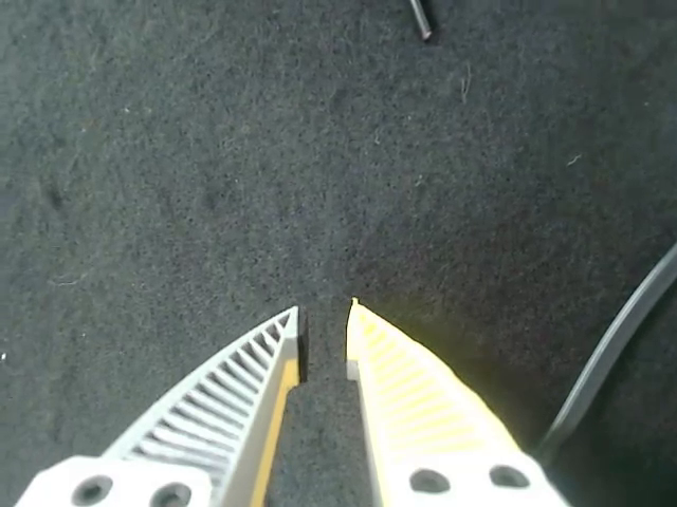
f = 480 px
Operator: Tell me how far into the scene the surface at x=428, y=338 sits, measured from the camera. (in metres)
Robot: 0.131
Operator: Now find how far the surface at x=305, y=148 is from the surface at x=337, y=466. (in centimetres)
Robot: 9.3
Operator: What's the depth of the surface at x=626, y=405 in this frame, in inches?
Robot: 4.6
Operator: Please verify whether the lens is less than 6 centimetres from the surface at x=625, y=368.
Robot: no
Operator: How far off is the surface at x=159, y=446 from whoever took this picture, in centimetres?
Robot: 8.1
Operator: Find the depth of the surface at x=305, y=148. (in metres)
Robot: 0.143
